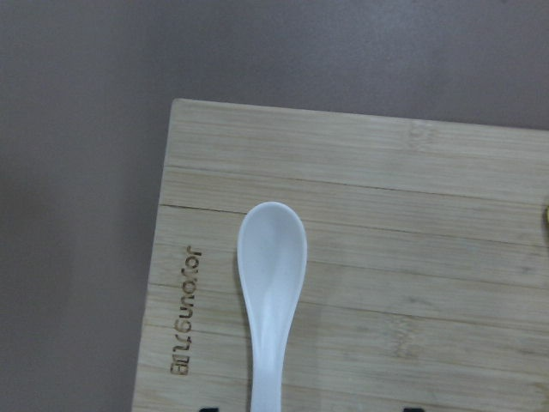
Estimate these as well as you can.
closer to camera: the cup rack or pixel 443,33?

The camera can't see the cup rack from here.

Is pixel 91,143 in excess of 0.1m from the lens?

yes

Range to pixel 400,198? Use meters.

About 0.219m.

